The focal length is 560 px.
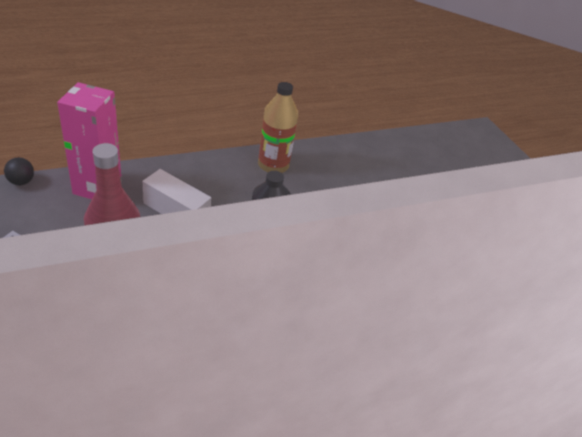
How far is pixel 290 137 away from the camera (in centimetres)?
113.1

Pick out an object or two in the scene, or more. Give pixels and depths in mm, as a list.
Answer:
- bottle (278,130): 1107 mm
- block (172,194): 1011 mm
- ball (18,171): 1014 mm
- box (86,131): 941 mm

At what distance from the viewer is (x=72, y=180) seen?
3.373 ft

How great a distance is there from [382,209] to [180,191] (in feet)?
2.55

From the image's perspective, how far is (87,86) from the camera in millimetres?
956

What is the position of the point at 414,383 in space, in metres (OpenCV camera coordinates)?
(0.097, 0.131, 0.455)

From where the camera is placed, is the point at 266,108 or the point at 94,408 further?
the point at 266,108

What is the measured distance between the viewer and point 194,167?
115.9 centimetres

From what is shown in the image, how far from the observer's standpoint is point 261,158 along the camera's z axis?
1173 mm

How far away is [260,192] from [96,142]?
0.965ft

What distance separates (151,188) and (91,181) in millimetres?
112

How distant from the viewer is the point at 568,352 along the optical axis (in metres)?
0.53

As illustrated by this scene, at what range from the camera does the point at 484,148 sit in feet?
4.45

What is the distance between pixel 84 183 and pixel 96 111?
0.17 metres

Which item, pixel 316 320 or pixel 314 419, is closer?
pixel 316 320

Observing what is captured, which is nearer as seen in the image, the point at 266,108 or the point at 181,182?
the point at 181,182

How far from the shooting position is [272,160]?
1159mm

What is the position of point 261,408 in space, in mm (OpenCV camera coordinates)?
(-21, 131, 390)
